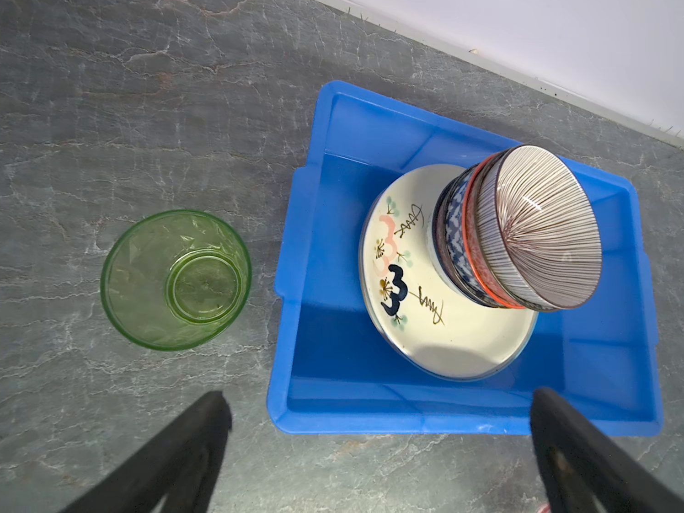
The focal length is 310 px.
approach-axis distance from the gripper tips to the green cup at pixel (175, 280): 17 cm.
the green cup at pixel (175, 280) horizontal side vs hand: Left.
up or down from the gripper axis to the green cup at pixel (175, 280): Down.
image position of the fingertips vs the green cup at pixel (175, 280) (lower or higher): Lower.
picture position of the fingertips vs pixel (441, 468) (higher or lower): Higher.
